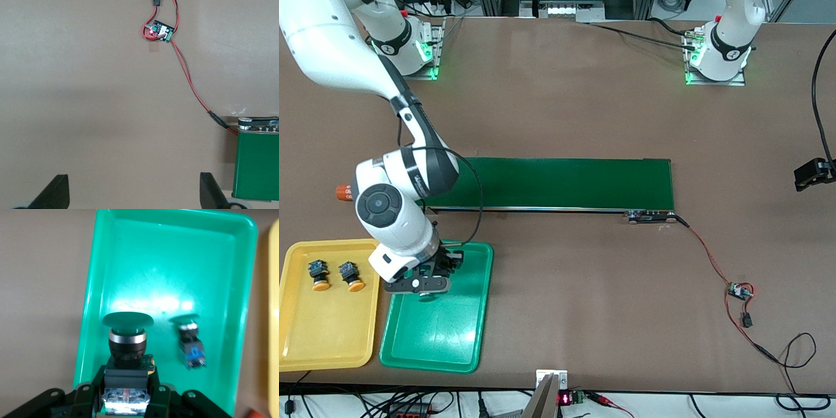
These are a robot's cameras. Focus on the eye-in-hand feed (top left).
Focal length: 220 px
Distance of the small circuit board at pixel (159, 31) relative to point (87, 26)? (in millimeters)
168 millimeters
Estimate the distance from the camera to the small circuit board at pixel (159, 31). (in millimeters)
488 millimeters
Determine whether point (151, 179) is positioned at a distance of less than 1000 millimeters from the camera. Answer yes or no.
Yes
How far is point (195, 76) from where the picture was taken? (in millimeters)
510 millimeters
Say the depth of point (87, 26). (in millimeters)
511 millimeters
